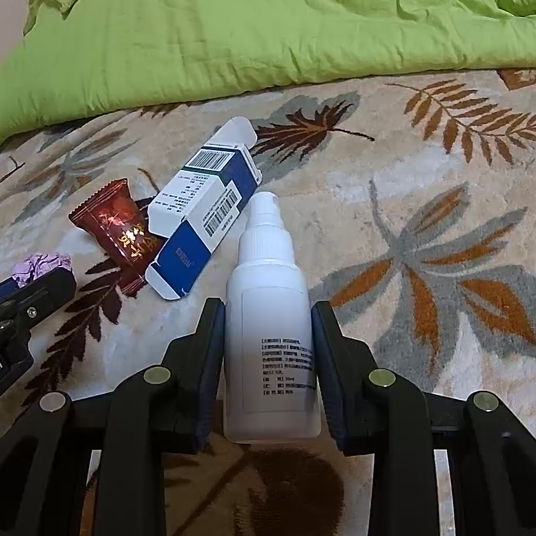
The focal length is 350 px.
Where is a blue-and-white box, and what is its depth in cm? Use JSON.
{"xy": [196, 209], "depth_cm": 21.4}
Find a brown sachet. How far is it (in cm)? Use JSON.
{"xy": [111, 217], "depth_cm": 21.8}
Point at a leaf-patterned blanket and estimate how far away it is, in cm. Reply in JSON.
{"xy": [523, 234], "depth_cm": 17.7}
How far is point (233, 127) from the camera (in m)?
0.275
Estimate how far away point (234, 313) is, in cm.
11.0
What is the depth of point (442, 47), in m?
0.319
